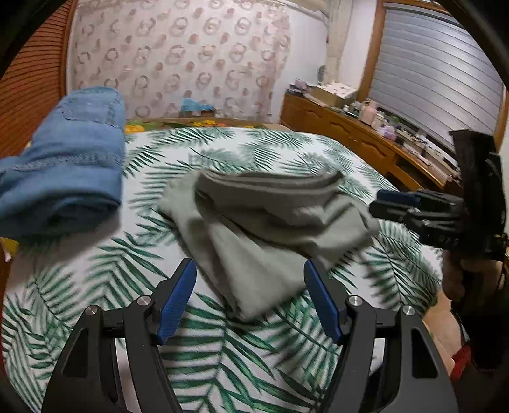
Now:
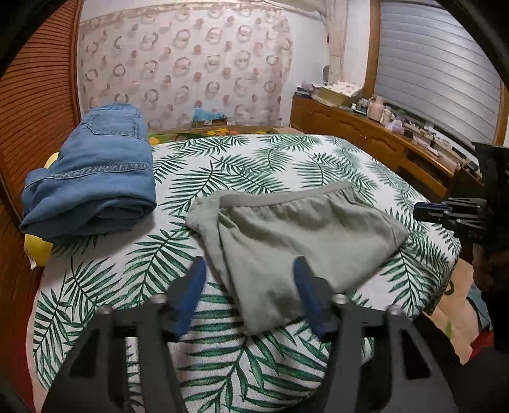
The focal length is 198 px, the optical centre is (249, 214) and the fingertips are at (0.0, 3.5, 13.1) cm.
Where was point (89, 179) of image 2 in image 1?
[51, 172]
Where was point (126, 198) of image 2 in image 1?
[87, 195]
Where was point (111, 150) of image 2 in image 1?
[81, 138]
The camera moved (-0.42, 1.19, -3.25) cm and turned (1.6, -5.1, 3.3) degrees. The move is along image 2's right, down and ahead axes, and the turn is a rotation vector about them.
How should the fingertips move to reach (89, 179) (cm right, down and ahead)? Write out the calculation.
Same point in image 1: (51, 172)
Lens distortion: too large to triangulate
Depth by eye: about 16.0 cm
Right of the camera: about -17.4 cm
Down from the camera: about -3.7 cm
From the fingertips = (right, down, depth) - fingertips = (-17.4, -3.7, 16.0) - (0.0, 3.5, 13.1) = (-17.4, -7.2, 2.9) cm
Would the fingertips close on that exact spot? no
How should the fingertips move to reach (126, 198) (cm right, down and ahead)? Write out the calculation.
Same point in image 1: (87, 195)
Lens distortion: too large to triangulate
Depth by eye: about 17.2 cm
Right of the camera: about -12.5 cm
Down from the camera: about -1.6 cm
From the fingertips = (right, down, depth) - fingertips = (-12.5, -1.6, 17.2) - (0.0, 3.5, 13.1) = (-12.5, -5.1, 4.1) cm
Would the fingertips close on that exact spot? no
